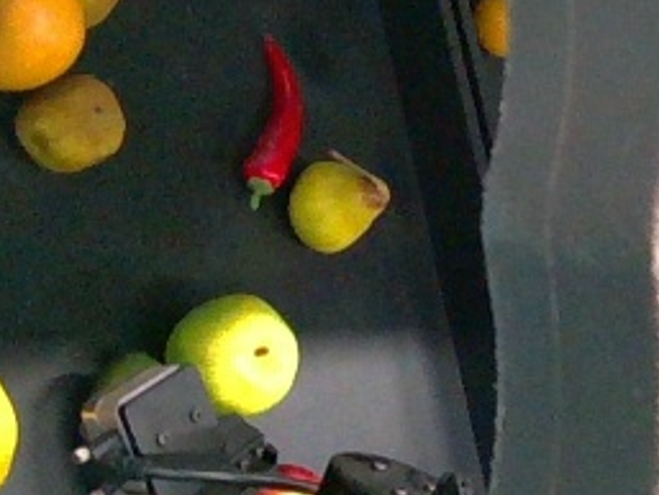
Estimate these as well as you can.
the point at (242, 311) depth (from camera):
66.3 centimetres
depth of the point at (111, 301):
65.3 centimetres
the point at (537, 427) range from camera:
5.9 centimetres
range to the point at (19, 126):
62.0 centimetres
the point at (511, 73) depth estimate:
6.1 centimetres
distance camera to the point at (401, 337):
90.4 centimetres
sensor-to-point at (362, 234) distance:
90.2 centimetres
